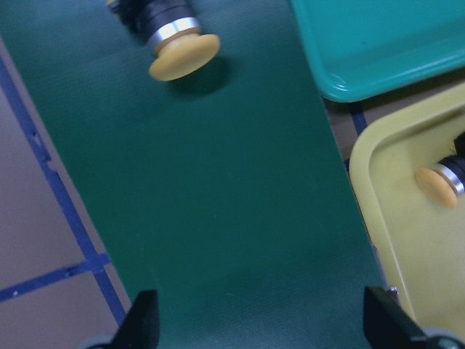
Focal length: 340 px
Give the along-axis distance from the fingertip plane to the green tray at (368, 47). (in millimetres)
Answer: Approx. 99 millimetres.
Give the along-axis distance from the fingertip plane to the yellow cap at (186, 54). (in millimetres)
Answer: Approx. 18 millimetres.
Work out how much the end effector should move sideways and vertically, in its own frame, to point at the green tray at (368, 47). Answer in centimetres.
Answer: It's 8.6 centimetres to the right and 14.3 centimetres up in the gripper's frame.
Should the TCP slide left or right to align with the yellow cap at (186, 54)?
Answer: Should be left.
